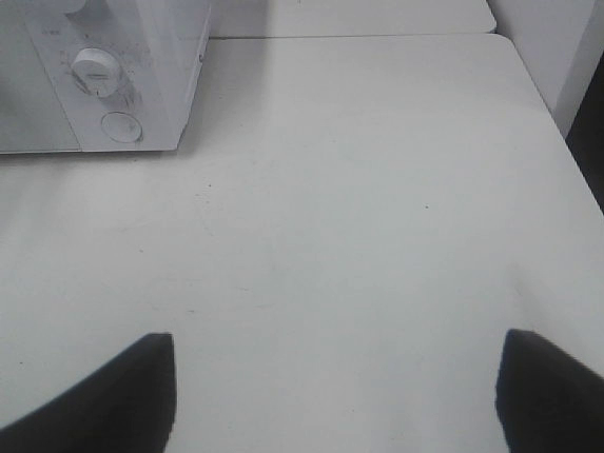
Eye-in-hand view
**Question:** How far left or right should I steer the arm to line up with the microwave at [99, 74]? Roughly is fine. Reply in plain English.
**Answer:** From here, 19 centimeters to the left.

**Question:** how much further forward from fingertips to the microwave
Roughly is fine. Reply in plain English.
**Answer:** 36 centimeters from the fingertips.

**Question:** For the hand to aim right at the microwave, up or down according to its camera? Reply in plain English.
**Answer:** Needs to go up.

